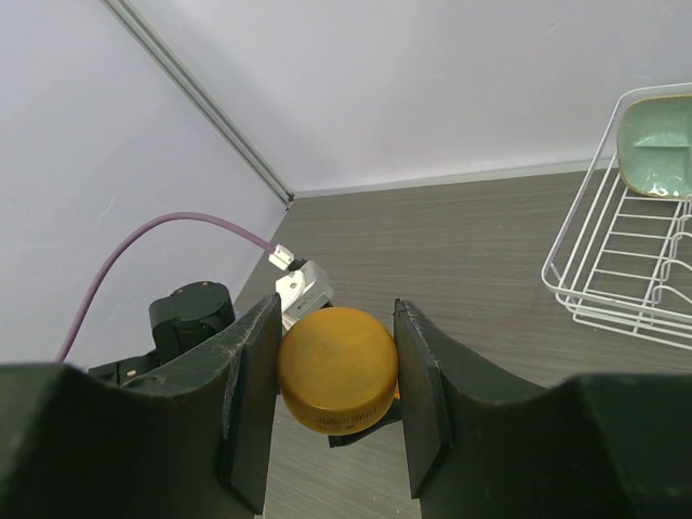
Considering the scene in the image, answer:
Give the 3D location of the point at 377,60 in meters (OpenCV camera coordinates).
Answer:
(0.048, -0.316, 0.669)

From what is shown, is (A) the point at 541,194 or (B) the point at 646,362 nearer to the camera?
(B) the point at 646,362

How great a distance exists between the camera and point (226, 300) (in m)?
0.359

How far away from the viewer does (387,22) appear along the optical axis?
2.004 feet

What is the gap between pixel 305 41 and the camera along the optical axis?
0.696 metres

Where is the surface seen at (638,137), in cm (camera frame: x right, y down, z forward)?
(34.7, -14.4, 49.9)

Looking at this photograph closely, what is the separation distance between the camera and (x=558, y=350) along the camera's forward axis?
49.9 centimetres

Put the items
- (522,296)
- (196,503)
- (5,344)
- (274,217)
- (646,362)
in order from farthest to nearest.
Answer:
(274,217) → (5,344) → (522,296) → (646,362) → (196,503)

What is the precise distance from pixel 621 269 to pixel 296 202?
2.303 ft

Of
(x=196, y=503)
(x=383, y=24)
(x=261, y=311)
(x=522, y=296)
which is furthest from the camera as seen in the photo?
(x=383, y=24)

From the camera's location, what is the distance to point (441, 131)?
0.730m

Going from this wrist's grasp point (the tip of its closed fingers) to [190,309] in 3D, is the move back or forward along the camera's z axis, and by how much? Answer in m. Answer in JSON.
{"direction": "forward", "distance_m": 0.202}

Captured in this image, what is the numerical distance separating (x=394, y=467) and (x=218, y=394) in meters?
0.508

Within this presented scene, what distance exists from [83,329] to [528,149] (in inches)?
32.07

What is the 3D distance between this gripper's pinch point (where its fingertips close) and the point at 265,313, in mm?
32

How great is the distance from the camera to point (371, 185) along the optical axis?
2.977 feet

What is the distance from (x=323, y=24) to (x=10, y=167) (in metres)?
0.539

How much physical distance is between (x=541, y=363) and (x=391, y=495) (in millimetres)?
236

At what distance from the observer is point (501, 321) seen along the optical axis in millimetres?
560

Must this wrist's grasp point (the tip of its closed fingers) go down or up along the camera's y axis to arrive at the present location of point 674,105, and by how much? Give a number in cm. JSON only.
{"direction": "up", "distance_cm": 18.4}

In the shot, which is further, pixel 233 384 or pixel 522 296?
pixel 522 296

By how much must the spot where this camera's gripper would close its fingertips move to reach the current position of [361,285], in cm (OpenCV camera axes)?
(2.7, 2.9, 58.6)

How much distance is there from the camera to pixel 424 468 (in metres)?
0.095

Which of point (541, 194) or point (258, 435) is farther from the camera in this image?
point (541, 194)

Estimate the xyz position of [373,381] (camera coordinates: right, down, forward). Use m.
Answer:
(0.008, 0.035, 0.123)

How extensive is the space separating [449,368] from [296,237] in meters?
0.861

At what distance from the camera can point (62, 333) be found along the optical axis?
2.359 feet
